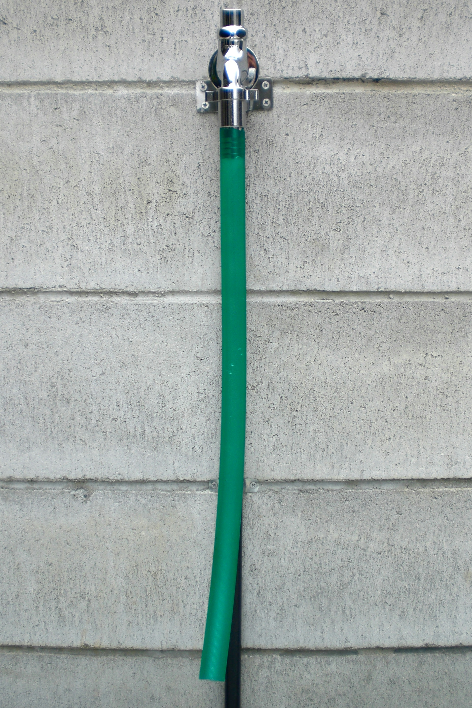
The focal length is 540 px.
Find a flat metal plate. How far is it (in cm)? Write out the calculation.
Pixel: (253, 105)
Edges: (196, 97), (273, 95)
Apparent size = √((273 − 196)² + (97 − 95)²) = 77 px
Actual size ≈ 7.8 cm
Distance from the camera = focal length × actual size ÷ apparent size = 540 × 7.8 ÷ 77 = 54.7 cm
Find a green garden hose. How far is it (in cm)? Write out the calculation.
Pixel: (229, 403)
Edges: (221, 680), (234, 127)
Apparent size = √((234 − 221)² + (680 − 127)²) = 553 px
Actual size ≈ 51.6 cm
Distance from the camera = focal length × actual size ÷ apparent size = 540 × 51.6 ÷ 553 = 50.4 cm
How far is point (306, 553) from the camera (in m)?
0.582
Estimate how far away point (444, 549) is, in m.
0.588
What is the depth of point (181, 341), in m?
0.570
